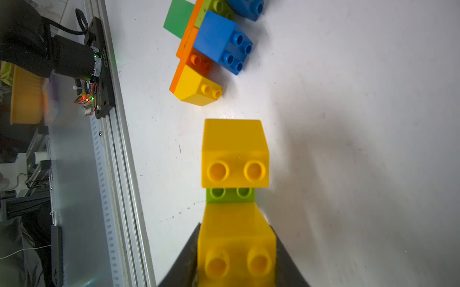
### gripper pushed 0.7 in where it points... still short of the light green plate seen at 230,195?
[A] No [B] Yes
[A] No

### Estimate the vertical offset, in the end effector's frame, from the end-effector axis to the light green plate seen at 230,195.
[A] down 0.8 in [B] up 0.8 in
[B] up 0.8 in

